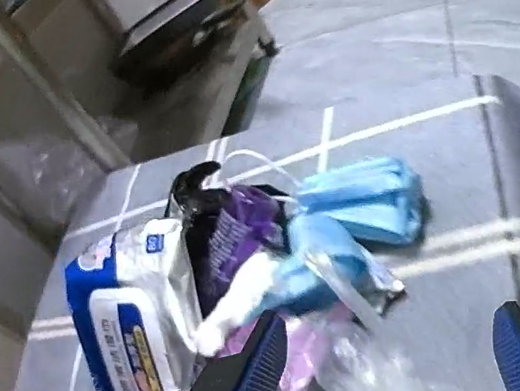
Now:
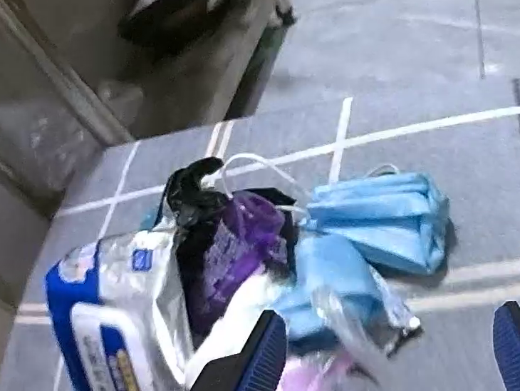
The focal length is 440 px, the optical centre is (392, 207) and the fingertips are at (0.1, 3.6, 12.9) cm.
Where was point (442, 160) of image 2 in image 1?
[414, 149]
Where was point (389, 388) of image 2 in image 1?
[377, 334]
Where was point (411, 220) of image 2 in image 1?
[388, 196]
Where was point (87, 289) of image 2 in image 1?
[106, 274]
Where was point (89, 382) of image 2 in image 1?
[106, 363]
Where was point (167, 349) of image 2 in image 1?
[179, 321]
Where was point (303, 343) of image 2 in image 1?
[299, 304]
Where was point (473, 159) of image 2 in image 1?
[441, 145]
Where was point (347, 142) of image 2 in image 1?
[331, 144]
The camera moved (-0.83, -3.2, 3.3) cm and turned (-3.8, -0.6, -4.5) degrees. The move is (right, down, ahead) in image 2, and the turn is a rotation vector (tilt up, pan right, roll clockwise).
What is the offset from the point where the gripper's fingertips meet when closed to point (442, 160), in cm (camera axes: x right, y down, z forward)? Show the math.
In image 1: (414, 149)
Lens distortion: small
Corrected for the turn = (414, 149) rotated by (3.8, 0.6, 4.5) degrees = (425, 121)
Parallax in y = 121 - 160 = -39 px
Pixels from centre = 121 - 207 = -86 px
Depth = (focal length · move down - pixels from centre · move ahead) / parallax = (440 · (-3.2) - (-86) · 3.3) / (-39) = (-1408 - (-283.8)) / (-39) = -1124.2 / (-39) = 28.8 cm
Right of the camera = (x - centre x) · depth / focal length = (442 - 392) · 28.8 / 440 = 3.3 cm
Down from the camera = (y - centre y) · depth / focal length = (160 - 207) · 28.8 / 440 = -3.1 cm
From the fingertips = (right, down, depth) - fingertips = (3.3, -3.1, 28.8) - (0.1, 3.6, 12.9) = (3.2, -6.7, 15.9) cm
Between the fingers? no
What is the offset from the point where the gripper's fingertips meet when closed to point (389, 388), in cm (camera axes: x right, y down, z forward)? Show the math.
In image 1: (377, 334)
Lens distortion: too large to triangulate
Estimated depth ≈ 18.5 cm
Right of the camera ≈ -0.2 cm
Down from the camera ≈ 8.1 cm
From the fingertips = (right, down, depth) - fingertips = (-0.2, 8.1, 18.5) - (0.1, 3.6, 12.9) = (-0.3, 4.5, 5.6) cm
Between the fingers? no
